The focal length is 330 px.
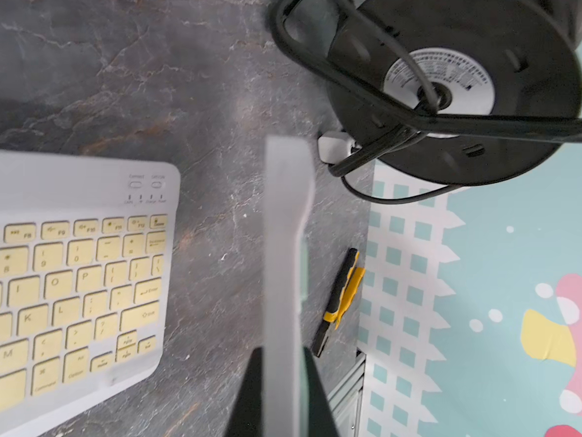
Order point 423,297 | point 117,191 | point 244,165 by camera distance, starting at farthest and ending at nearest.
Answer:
point 423,297, point 244,165, point 117,191

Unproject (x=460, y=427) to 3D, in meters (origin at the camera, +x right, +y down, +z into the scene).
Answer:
(0.305, 0.349, 0.656)

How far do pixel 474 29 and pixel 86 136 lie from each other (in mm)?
311

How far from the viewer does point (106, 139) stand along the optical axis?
23.2cm

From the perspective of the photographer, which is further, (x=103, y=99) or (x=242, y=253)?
(x=242, y=253)

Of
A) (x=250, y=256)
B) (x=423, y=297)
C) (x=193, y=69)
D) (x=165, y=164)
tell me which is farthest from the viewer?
(x=423, y=297)

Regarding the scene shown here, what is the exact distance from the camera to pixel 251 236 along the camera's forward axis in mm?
383

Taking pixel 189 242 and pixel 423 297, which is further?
pixel 423 297

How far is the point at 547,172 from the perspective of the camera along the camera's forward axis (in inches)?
20.49

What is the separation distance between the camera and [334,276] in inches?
22.61

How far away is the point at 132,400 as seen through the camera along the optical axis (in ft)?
0.983

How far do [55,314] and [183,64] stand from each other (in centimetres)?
19.5

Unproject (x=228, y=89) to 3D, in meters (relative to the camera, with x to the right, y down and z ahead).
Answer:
(-0.061, -0.118, 0.312)

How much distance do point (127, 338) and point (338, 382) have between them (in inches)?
19.95

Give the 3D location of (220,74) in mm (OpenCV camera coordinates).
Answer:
(-67, -129, 301)

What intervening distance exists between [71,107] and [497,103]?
1.156 feet

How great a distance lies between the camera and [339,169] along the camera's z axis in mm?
439

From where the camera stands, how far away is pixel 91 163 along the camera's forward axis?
0.199m

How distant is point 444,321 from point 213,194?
0.518 metres

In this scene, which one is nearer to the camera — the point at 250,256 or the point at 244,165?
the point at 244,165

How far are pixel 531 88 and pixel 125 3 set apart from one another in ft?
1.083

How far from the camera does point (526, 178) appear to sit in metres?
0.536

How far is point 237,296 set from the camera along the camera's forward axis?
1.257 ft
